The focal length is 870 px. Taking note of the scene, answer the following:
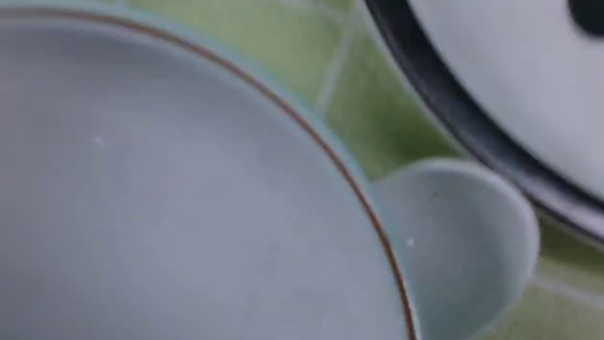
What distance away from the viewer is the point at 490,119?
0.538ft

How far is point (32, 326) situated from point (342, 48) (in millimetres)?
85

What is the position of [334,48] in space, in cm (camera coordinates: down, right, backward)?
(-2.5, 0.7, -18.6)

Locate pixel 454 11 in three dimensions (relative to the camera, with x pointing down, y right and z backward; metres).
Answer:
(-0.030, 0.029, -0.173)

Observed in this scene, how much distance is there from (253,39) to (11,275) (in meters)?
0.069

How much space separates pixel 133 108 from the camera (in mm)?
153

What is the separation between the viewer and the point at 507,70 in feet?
0.577

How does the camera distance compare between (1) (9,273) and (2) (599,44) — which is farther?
(2) (599,44)

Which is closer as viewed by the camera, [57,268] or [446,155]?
[57,268]

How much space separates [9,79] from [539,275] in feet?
0.370

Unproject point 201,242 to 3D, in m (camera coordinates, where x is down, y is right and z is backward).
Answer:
(0.013, -0.019, -0.160)

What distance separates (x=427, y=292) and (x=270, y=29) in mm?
64

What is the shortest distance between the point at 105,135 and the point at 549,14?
0.094 meters

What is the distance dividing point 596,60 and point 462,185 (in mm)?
51

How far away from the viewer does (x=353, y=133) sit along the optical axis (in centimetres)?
18.3

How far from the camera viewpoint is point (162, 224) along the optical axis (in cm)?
16.0

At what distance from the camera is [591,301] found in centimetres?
18.6

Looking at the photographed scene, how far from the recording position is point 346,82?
7.27 inches

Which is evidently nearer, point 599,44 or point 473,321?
point 473,321

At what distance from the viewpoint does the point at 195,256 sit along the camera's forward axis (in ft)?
0.527

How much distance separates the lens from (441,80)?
0.163 metres
